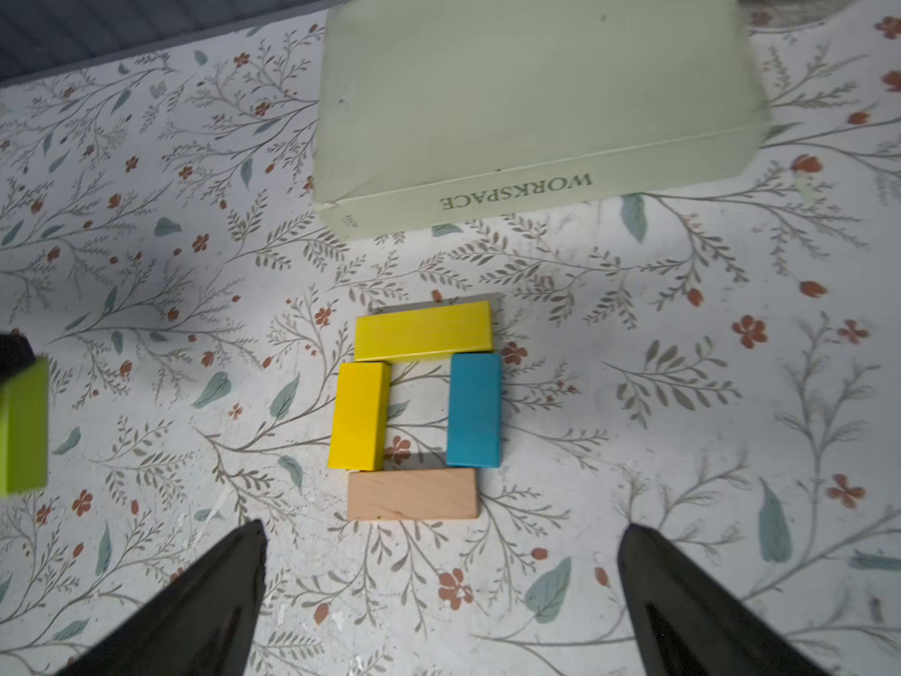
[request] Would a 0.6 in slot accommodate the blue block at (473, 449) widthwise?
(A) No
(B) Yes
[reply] A
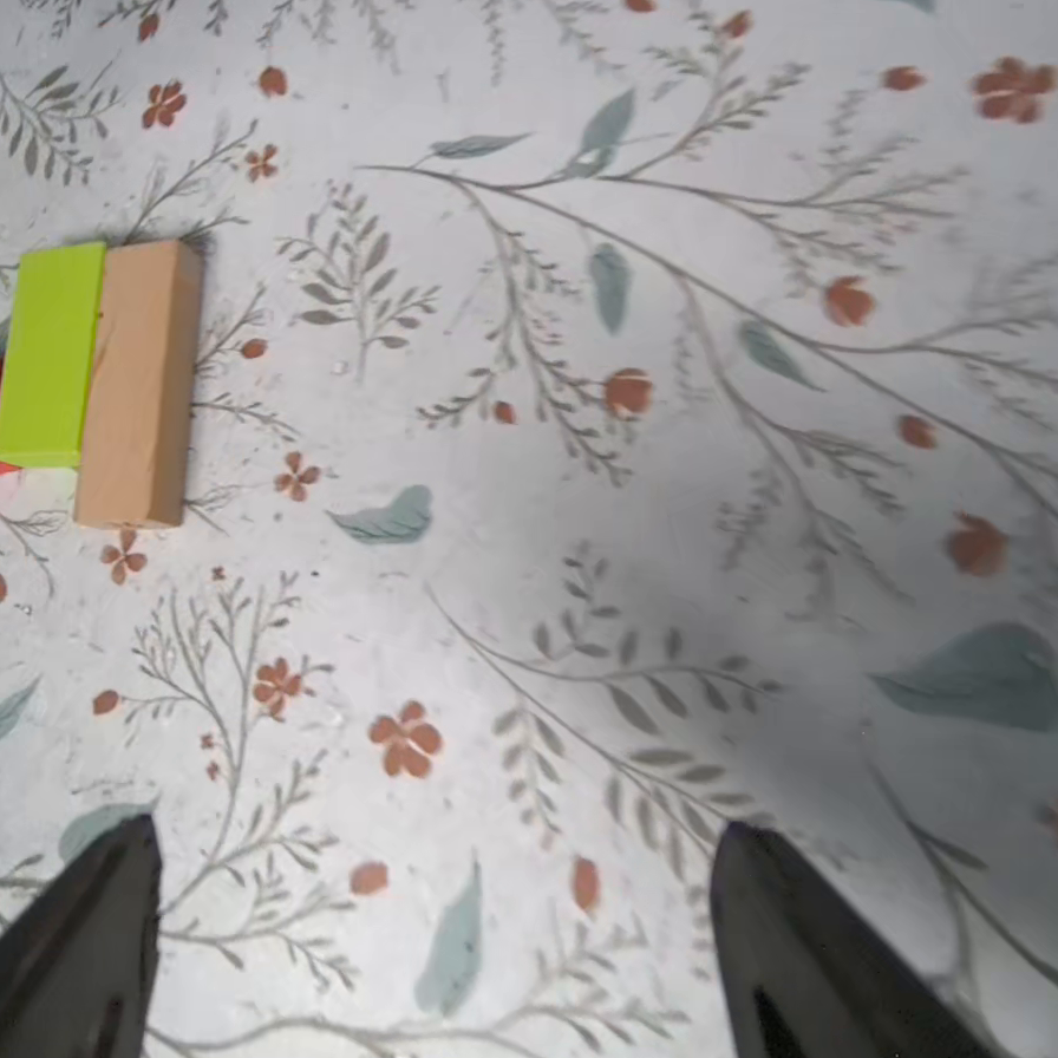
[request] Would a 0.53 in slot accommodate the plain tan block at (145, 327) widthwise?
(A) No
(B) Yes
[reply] A
